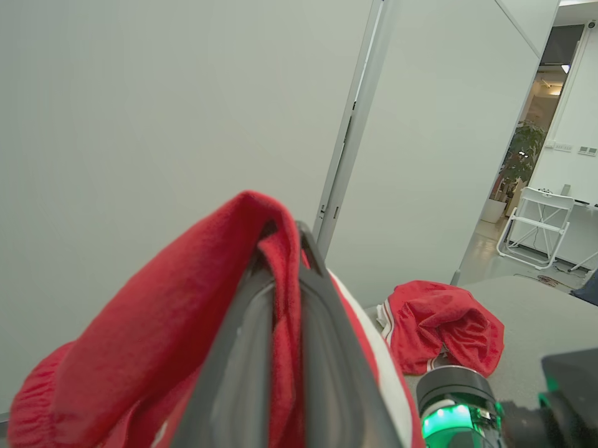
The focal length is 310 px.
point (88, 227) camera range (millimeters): 470
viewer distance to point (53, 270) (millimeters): 458
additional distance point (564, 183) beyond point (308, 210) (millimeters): 2732
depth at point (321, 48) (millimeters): 623
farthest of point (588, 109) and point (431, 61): point (588, 109)
